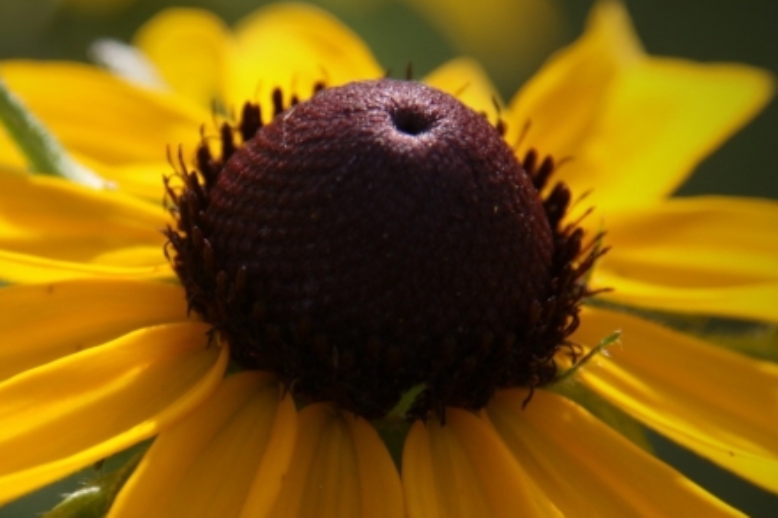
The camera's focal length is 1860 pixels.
The flower disc florets seen at (381, 250): how wide? Spell it out.

Two centimetres

For this image, determine the depth of the flower disc florets seen at (381, 250). Spell it out.

Eight centimetres

